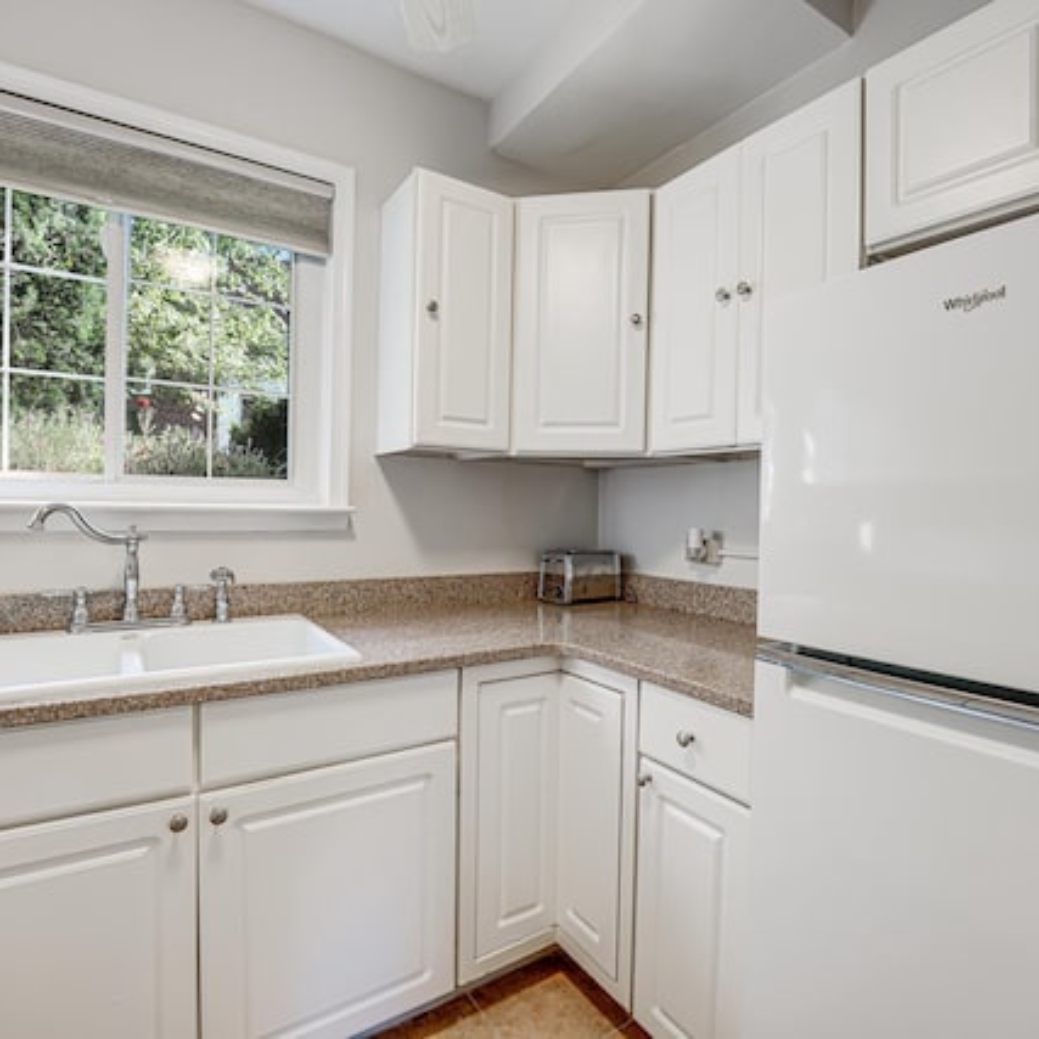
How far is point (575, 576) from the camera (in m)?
2.168
